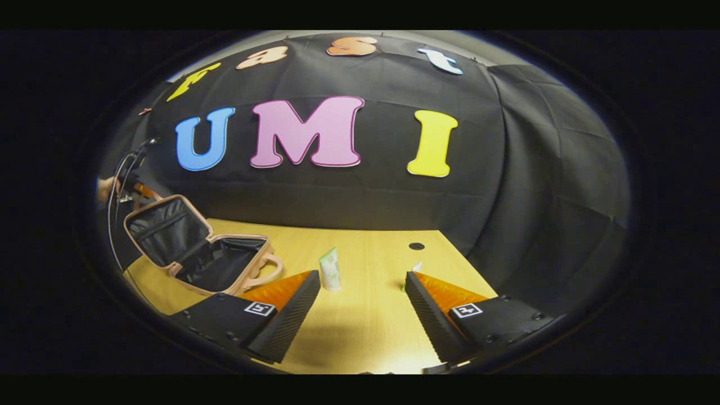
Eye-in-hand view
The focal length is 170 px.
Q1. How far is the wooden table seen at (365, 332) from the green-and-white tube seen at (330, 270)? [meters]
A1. It comes to 0.16 meters.

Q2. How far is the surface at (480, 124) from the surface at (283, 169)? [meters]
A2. It comes to 0.76 meters.

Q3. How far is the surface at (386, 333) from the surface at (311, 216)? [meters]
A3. It comes to 0.52 meters.

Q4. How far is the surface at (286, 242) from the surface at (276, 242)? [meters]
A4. It comes to 0.04 meters.

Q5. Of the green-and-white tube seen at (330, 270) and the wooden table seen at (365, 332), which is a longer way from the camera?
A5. I think the green-and-white tube.

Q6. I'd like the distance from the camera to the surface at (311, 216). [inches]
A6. About 25 inches.

